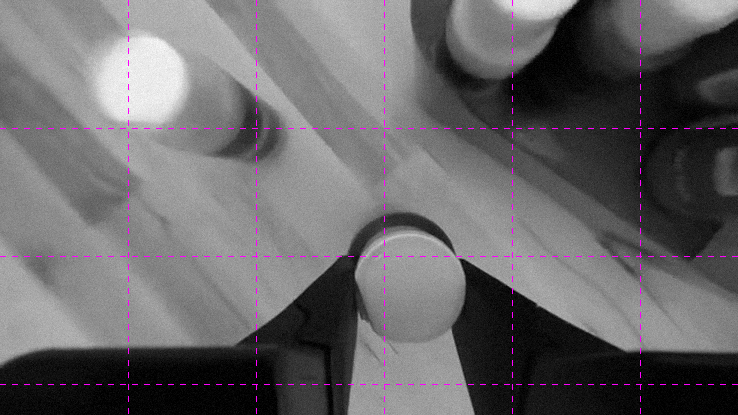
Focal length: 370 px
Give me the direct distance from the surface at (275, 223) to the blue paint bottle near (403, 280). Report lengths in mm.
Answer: Measured point to point, the surface at (275, 223) and the blue paint bottle near (403, 280) are 131 mm apart.
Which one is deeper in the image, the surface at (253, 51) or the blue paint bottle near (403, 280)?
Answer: Looking at the blue paint bottle near (403, 280) and the surface at (253, 51), the one further back is the surface at (253, 51).
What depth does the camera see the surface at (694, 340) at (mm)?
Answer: The surface at (694, 340) has a depth from the camera of 202 mm.
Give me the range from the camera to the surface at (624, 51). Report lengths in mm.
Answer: From the viewpoint of this photo, the surface at (624, 51) is 116 mm away.
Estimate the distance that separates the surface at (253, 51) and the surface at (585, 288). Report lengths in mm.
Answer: A straight line from the surface at (253, 51) to the surface at (585, 288) would be 220 mm long.
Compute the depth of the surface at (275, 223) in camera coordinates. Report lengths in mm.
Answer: The range from the camera to the surface at (275, 223) is 206 mm.
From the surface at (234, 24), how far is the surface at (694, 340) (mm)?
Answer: The surface at (234, 24) and the surface at (694, 340) sit about 301 mm from each other.
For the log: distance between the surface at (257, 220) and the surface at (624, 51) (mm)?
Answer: Going straight from the surface at (257, 220) to the surface at (624, 51) covers 176 mm.
